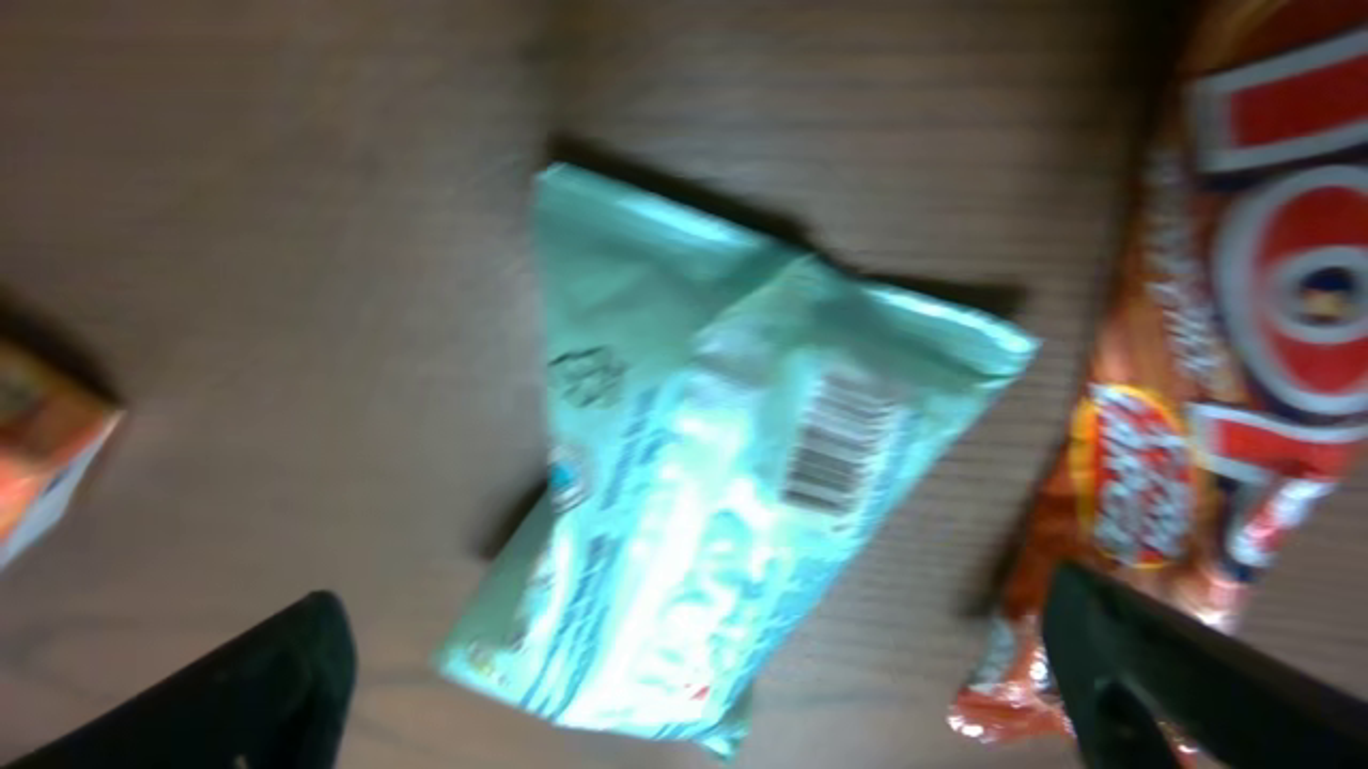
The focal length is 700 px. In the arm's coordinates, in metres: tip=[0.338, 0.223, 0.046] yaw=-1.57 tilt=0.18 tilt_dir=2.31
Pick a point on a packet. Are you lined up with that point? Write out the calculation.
Packet: pixel (1219, 430)
Spot straight below the gripper: (699, 500)
Gap right in the picture ≈ 0.077 m
Gap up in the picture ≈ 0.020 m
Picture right, in the arm's axes = (cos(yaw), sin(yaw)) = (cos(-1.57), sin(-1.57)) = (0.001, -1.000)
Picture up, in the arm's axes = (-sin(yaw), cos(yaw)) = (1.000, 0.001)
Move = gap right * picture right + gap up * picture up = 0.077 * (0.001, -1.000) + 0.020 * (1.000, 0.001) = (0.020, -0.077) m
Goal = tip + move = (0.338, 0.223) + (0.020, -0.077) = (0.358, 0.146) m
Distance to move = sqrt(0.020^2 + (-0.077)^2) = 0.080 m
Lined up (within 0.02 m)? 0.080 >= 0.02, so no
